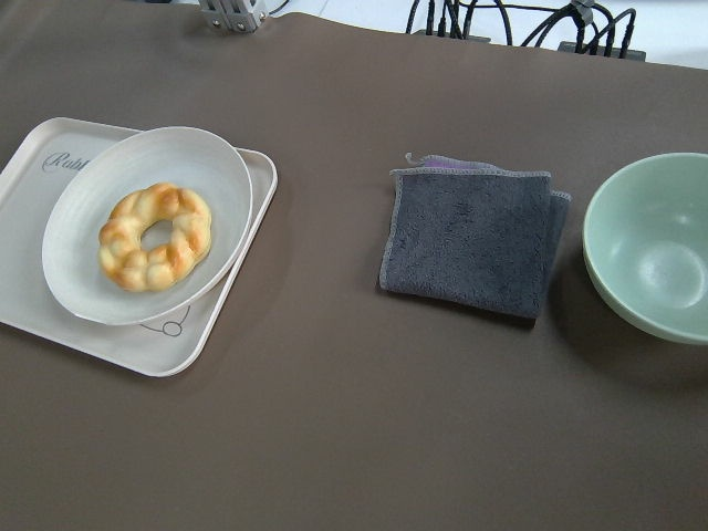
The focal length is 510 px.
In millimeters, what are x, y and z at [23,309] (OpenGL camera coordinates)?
(-303, -42, -467)

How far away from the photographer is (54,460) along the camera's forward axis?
39.9 centimetres

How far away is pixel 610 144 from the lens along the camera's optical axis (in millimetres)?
426

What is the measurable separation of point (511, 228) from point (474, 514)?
0.681 ft

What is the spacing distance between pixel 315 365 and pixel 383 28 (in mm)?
493

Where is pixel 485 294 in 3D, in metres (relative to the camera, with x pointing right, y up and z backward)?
(0.095, -0.023, -0.376)

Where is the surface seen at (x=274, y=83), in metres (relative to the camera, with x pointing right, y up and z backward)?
(-0.083, 0.187, -0.530)

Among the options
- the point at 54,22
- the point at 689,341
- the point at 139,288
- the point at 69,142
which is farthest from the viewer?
the point at 54,22

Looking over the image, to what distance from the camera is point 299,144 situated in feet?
1.604

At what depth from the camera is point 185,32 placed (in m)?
0.595

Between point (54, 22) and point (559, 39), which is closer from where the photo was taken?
point (559, 39)

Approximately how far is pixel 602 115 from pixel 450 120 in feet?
0.421

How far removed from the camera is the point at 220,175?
1.561ft

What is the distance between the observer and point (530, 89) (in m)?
0.465

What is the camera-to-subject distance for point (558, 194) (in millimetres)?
406

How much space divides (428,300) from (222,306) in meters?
0.171

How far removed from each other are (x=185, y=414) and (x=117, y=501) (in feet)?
0.249

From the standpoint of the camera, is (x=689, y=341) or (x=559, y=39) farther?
(x=559, y=39)

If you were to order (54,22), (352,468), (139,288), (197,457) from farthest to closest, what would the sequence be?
1. (54,22)
2. (139,288)
3. (197,457)
4. (352,468)

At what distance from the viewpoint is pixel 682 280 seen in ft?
1.166

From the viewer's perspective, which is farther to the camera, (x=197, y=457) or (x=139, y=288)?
(x=139, y=288)

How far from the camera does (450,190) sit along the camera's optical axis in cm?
42.6

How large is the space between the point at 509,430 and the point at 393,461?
8.2 cm
